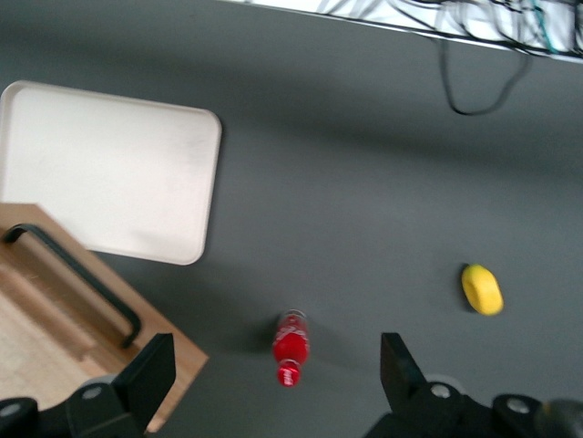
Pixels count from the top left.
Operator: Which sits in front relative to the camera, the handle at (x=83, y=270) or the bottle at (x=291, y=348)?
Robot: the handle
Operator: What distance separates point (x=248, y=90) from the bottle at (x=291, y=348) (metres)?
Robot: 0.422 meters
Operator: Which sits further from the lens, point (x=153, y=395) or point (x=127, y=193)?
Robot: point (x=127, y=193)
